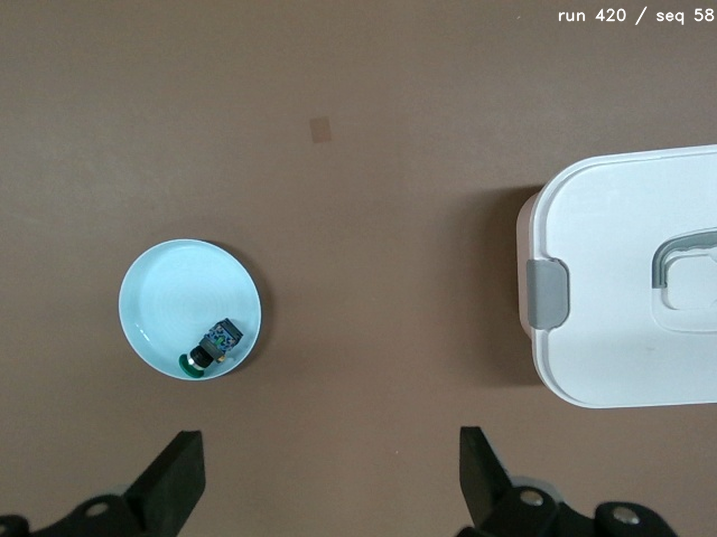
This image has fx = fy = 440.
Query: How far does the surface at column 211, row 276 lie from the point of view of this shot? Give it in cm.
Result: 56.3
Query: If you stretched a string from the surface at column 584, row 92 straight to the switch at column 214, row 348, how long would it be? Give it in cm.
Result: 54.9
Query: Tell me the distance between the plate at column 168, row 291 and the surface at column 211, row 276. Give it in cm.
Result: 6.3
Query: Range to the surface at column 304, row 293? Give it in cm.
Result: 56.5
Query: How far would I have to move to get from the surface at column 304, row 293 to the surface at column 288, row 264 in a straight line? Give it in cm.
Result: 4.3
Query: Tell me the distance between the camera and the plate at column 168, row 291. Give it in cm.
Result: 57.0
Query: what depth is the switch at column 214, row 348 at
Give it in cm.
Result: 54.5
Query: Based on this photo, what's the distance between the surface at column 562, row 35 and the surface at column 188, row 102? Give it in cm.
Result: 45.8
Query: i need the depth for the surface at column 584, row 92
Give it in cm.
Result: 51.4
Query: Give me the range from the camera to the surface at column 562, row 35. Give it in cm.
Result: 50.6
